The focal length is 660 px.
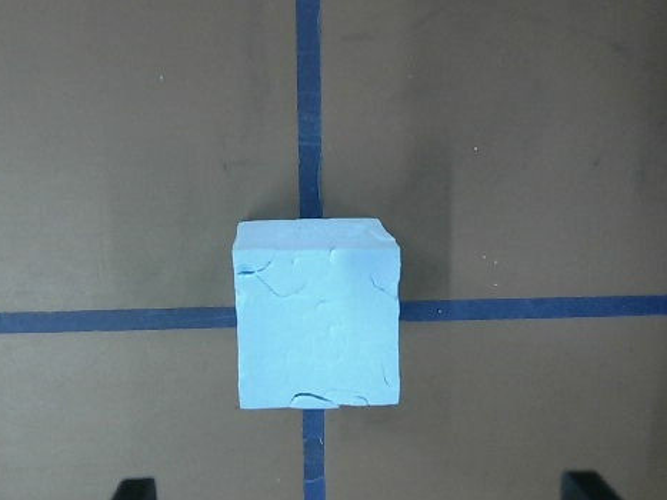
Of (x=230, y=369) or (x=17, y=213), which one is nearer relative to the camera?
(x=17, y=213)

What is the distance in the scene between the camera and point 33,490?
0.31 m

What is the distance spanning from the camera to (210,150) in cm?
27.6

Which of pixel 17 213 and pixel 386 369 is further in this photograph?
pixel 17 213

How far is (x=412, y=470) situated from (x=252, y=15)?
0.22 meters

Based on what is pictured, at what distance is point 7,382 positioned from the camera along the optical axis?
0.29m

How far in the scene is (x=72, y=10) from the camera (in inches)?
10.18

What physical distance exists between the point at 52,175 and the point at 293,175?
10.1 centimetres

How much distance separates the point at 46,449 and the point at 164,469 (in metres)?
0.06

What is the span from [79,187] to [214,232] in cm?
6.0

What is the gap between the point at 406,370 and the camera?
1.008 feet

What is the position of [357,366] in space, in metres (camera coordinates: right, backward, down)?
(0.009, -0.241, 0.042)

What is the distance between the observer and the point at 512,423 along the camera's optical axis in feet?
1.04

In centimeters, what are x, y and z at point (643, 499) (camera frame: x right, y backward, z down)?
(15.3, -33.3, 12.3)

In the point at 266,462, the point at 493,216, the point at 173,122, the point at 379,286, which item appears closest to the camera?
the point at 379,286

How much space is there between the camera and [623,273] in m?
0.30

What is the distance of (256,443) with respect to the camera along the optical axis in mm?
310

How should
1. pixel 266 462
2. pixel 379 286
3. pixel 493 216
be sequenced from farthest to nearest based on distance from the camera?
pixel 266 462 → pixel 493 216 → pixel 379 286

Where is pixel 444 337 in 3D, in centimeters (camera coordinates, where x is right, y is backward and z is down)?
(5.1, -30.5, 4.0)

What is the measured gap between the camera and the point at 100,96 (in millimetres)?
267

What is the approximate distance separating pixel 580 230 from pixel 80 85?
0.22 metres

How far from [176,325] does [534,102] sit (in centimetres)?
18.2

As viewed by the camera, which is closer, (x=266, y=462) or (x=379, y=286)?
(x=379, y=286)
